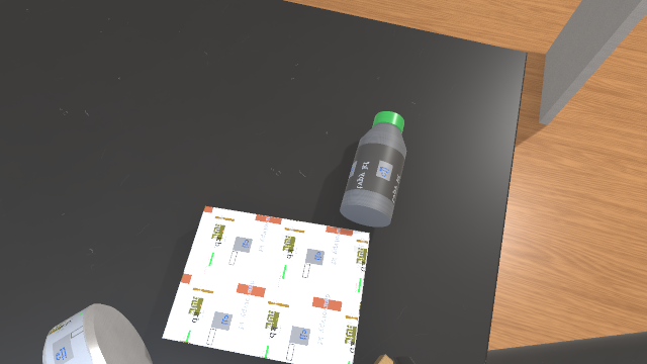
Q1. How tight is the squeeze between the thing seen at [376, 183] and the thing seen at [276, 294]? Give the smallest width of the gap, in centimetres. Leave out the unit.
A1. 1.5

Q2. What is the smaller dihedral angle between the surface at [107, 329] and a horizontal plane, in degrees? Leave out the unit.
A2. 90

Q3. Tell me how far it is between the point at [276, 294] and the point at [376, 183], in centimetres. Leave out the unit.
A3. 12.5

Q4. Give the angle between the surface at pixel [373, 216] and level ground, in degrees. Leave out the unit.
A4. 90

